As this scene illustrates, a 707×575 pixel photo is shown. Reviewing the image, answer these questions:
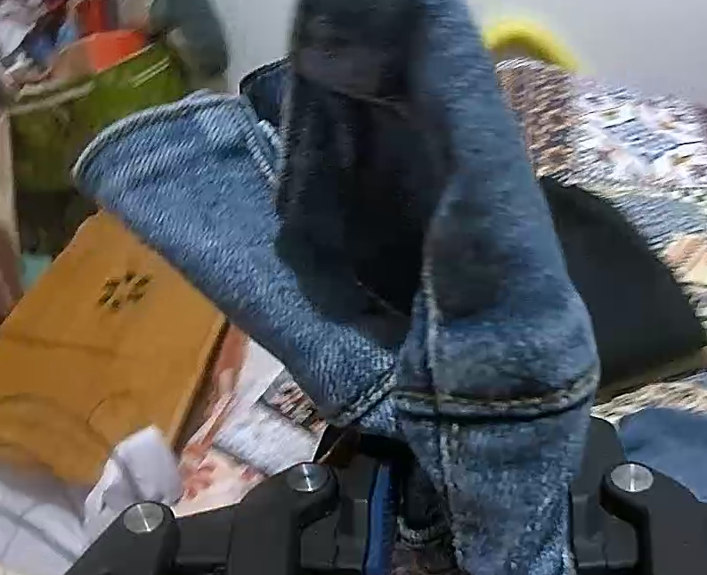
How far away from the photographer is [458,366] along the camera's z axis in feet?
0.25

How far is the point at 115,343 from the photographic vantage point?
1.933 ft

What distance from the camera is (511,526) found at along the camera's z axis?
7.3 cm

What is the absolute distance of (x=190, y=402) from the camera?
0.53 metres

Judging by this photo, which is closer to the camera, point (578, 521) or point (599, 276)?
point (578, 521)

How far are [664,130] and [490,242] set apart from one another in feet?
2.47

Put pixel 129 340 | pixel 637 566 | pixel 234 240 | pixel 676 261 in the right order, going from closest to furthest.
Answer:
pixel 637 566, pixel 234 240, pixel 676 261, pixel 129 340

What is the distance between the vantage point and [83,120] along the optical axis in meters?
1.31

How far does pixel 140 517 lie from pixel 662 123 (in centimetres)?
80.5

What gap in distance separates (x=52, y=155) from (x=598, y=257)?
1.50 meters

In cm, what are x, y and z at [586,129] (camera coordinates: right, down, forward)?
(30.4, -20.9, 65.6)

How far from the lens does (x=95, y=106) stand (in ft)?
4.20

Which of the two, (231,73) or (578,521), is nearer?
(578,521)

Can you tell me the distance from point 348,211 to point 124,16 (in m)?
1.61

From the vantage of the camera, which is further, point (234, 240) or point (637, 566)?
point (234, 240)

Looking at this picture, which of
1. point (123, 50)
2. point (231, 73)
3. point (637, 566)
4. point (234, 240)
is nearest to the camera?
point (637, 566)

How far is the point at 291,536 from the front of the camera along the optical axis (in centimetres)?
7.5

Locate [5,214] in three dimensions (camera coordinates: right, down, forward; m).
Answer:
(-1.025, -0.176, 1.346)

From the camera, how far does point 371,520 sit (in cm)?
8.1

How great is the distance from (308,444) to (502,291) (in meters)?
0.34

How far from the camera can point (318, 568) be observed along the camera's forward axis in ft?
0.24

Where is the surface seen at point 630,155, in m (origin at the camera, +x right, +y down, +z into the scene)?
(0.353, -0.169, 0.625)
